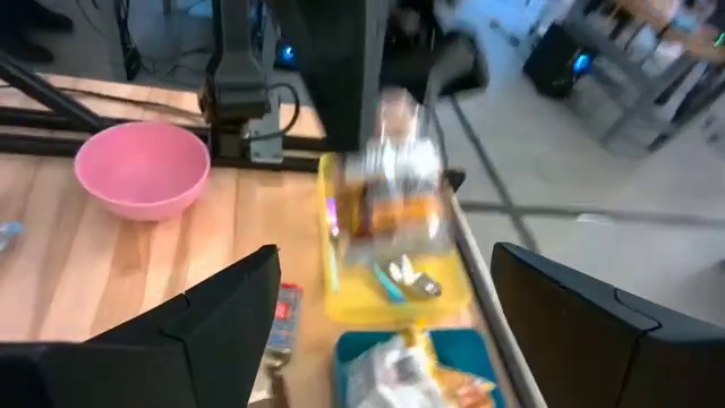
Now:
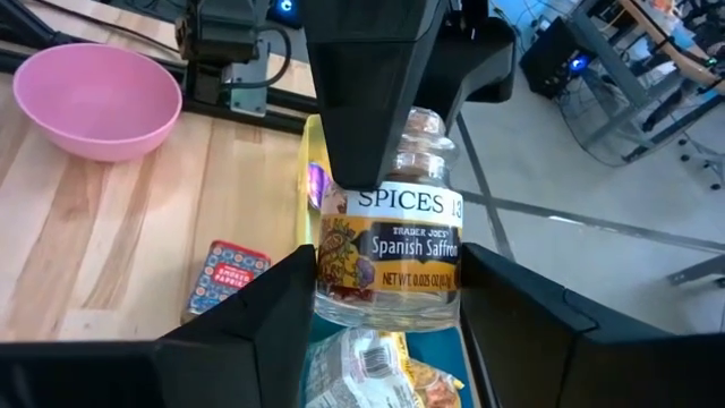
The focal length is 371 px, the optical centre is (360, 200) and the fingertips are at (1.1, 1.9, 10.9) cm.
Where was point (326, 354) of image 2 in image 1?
[361, 369]
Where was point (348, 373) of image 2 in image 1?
[382, 382]
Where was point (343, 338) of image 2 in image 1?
[374, 353]
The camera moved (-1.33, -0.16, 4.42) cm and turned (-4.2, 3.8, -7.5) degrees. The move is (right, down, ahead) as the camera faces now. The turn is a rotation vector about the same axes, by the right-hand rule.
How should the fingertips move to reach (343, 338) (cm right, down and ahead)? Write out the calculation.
In image 1: (374, 353)
Lens distortion: small
With the camera's turn undone = (374, 353) rotated by (4.2, -3.8, 7.5) degrees = (332, 321)
Shift in y = 321 - 338 = -17 px
Pixels from centre = 321 - 200 = 121 px
Depth = (focal length * move down - pixels from centre * move ahead) / shift = (371 * (-0.16) - 121 * 4.42) / (-17) = (-59.36 - 534.82) / (-17) = -594.18 / (-17) = 35.0 cm
Right of the camera = (x - centre x) * depth / focal length = (343 - 360) * 35.0 / 371 = -1.6 cm
Down from the camera = (y - centre y) * depth / focal length = (338 - 200) * 35.0 / 371 = 13.0 cm
From the fingertips = (right, down, depth) - fingertips = (-1.6, 13.0, 35.0) - (1.1, 1.9, 10.9) = (-2.7, 11.1, 24.1) cm
Between the fingers? no
